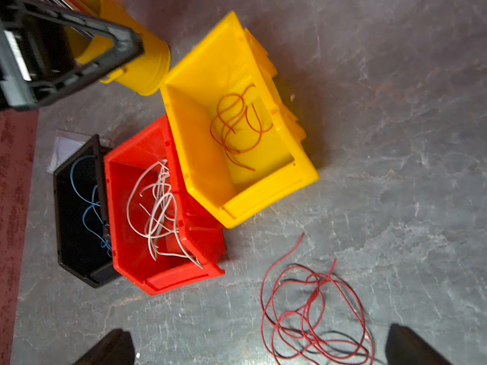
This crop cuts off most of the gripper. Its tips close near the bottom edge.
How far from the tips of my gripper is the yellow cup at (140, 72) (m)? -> 0.424
